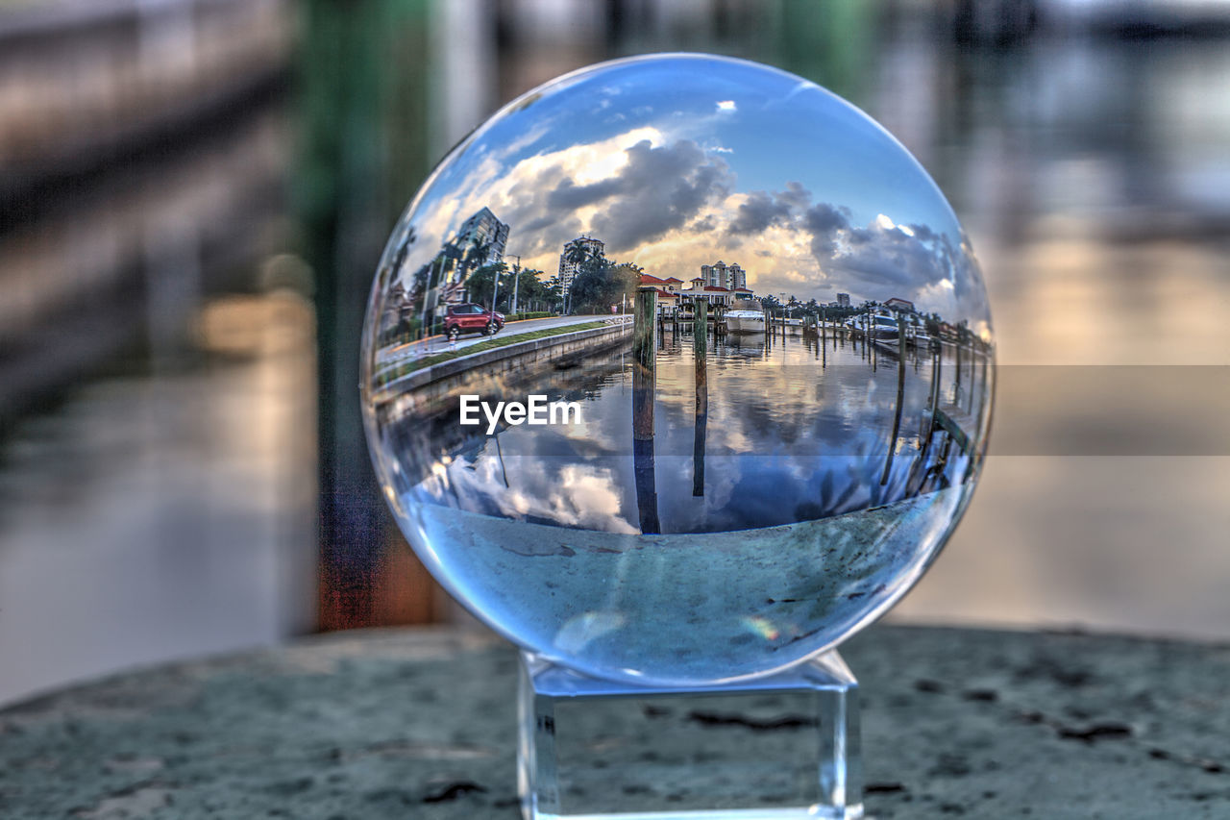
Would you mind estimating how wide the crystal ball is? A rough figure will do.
75 millimetres.
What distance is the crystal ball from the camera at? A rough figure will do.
219 millimetres.
